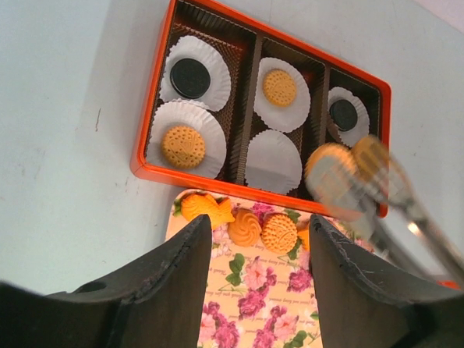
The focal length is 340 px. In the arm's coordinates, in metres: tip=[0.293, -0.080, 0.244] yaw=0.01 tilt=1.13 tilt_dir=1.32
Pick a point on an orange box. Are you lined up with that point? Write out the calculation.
Orange box: pixel (164, 174)
Spot straight below the gripper: (155, 235)
Error right in the image ≈ -0.002 m
Error up in the image ≈ 0.055 m
Image right, in the arm's axes = (cos(yaw), sin(yaw)) = (cos(0.01), sin(0.01)) = (1.000, 0.010)
Image up, in the arm's axes = (-sin(yaw), cos(yaw)) = (-0.010, 1.000)
Move = error right × image right + error up × image up = -0.002 × (1.000, 0.010) + 0.055 × (-0.010, 1.000) = (-0.003, 0.055) m
Goal = tip + move = (0.293, -0.080) + (-0.003, 0.055) = (0.290, -0.025) m
Length of the move = √((-0.003)² + 0.055²) = 0.055 m
Lined up (within 0.02 m)? 0.055 ≥ 0.02, so no
